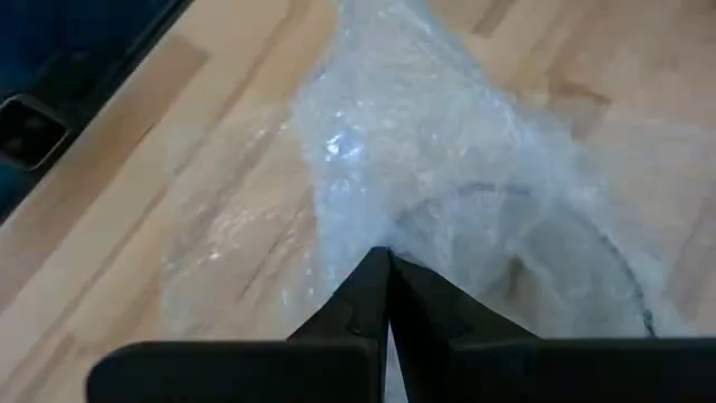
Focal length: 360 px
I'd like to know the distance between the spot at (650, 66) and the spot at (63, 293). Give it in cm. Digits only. 41.2
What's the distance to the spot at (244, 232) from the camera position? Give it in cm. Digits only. 23.6
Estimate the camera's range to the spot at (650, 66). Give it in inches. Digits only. 9.1
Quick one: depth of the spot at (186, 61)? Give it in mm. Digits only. 283
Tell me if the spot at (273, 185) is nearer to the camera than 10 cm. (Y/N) N
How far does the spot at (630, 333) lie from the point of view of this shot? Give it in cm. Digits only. 18.9
